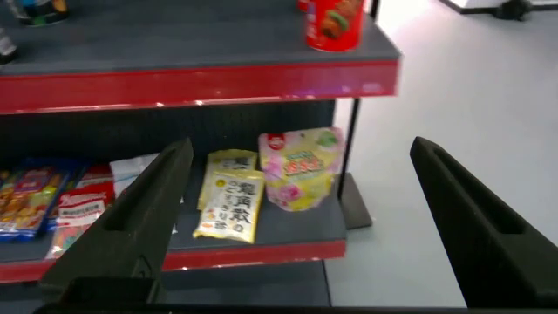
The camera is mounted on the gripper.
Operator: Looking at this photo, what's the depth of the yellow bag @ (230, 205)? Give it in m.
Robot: 0.682 meters
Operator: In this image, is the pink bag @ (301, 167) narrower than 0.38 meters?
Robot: Yes
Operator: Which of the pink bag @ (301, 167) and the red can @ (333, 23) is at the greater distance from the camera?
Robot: The pink bag
